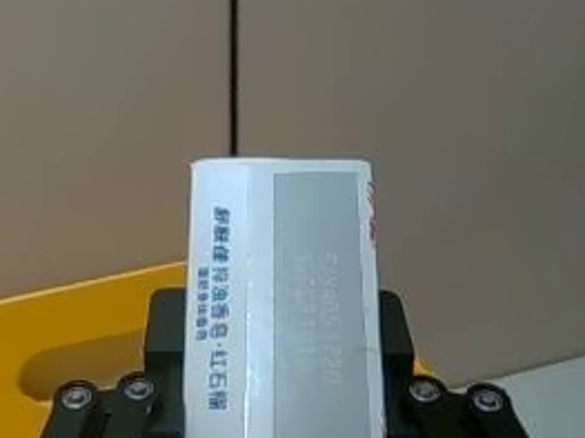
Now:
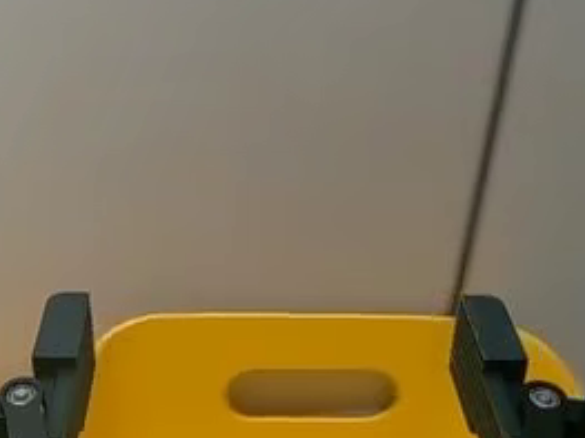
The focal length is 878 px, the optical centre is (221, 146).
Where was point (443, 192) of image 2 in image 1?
[197, 126]
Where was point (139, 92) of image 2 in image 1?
out of view
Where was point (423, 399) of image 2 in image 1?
hidden
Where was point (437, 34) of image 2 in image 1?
out of view
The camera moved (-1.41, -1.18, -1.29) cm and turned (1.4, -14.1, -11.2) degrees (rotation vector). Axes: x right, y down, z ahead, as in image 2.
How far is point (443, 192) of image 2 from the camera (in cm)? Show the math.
In image 1: (197, 126)
Lens distortion: small
With the camera's turn undone = (197, 126) rotated by (-1.4, 14.1, 11.2) degrees = (417, 164)
Shift in y = 164 - 192 = -28 px
Pixels from centre = 164 - 146 = 18 px
Depth = (focal length * move down - pixels from centre * move ahead) / shift = (878 * (-1.18) - 18 * (-1.29)) / (-28) = (-1036.04 - (-23.22)) / (-28) = -1012.82 / (-28) = 36.2 cm
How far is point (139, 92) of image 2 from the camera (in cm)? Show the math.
In image 1: out of view, so can't triangulate
Estimated depth ~ 34.5 cm
